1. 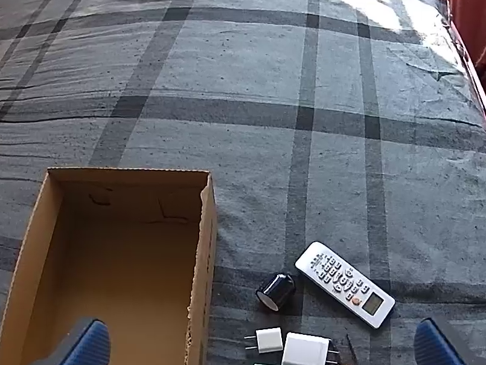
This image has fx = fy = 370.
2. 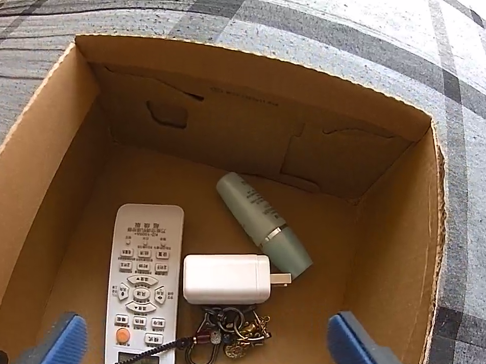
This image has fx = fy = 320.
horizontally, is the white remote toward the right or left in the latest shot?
left

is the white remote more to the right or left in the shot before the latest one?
right

